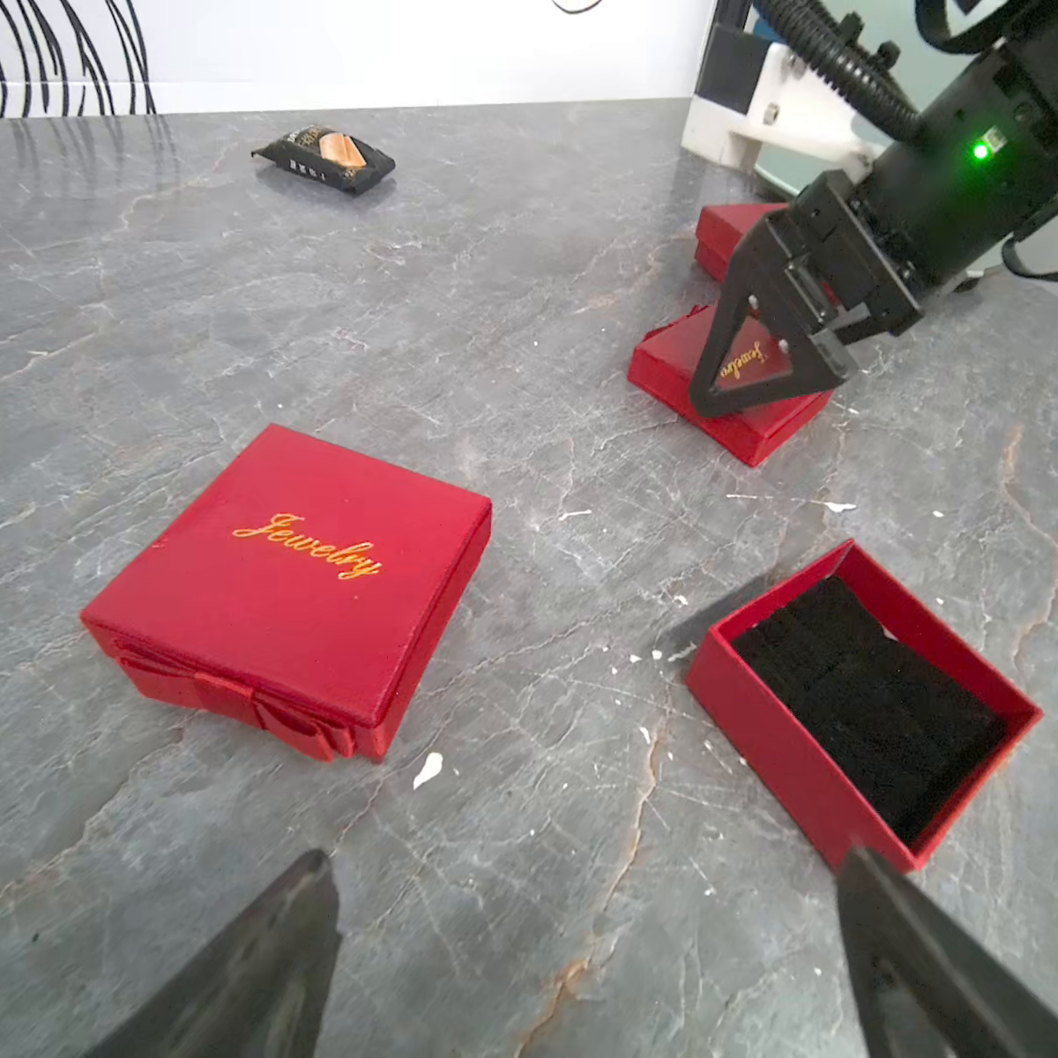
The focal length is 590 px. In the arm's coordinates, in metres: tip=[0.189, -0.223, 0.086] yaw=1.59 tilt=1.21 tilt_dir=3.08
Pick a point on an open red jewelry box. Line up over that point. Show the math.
Open red jewelry box: pixel (862, 697)
Spot straight below the gripper: (520, 961)
Gap right in the image ≈ 0.114 m
Gap up in the image ≈ 0.075 m
Image right, in the arm's axes = (cos(yaw), sin(yaw)) = (cos(1.59), sin(1.59)) = (-0.019, 1.000)
Image up, in the arm's axes = (-sin(yaw), cos(yaw)) = (-1.000, -0.019)
Move = gap right × image right + gap up × image up = 0.114 × (-0.019, 1.000) + 0.075 × (-1.000, -0.019) = (-0.077, 0.113) m
Goal = tip + move = (0.189, -0.223) + (-0.077, 0.113) = (0.112, -0.110) m
Distance to move = √((-0.077)² + 0.113²) = 0.137 m
Lined up to begin with (within 0.02 m)? 0.137 ≥ 0.02, so no
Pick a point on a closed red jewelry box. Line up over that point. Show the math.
Closed red jewelry box: pixel (295, 586)
Spot straight below the gripper: (520, 961)
Gap right in the image ≈ -0.076 m
Gap up in the image ≈ 0.079 m
Image right, in the arm's axes = (cos(yaw), sin(yaw)) = (cos(1.59), sin(1.59)) = (-0.019, 1.000)
Image up, in the arm's axes = (-sin(yaw), cos(yaw)) = (-1.000, -0.019)
Move = gap right × image right + gap up × image up = -0.076 × (-0.019, 1.000) + 0.079 × (-1.000, -0.019) = (-0.078, -0.078) m
Goal = tip + move = (0.189, -0.223) + (-0.078, -0.078) = (0.111, -0.301) m
Distance to move = √((-0.078)² + (-0.078)²) = 0.110 m
Lined up to begin with (within 0.02 m)? 0.110 ≥ 0.02, so no
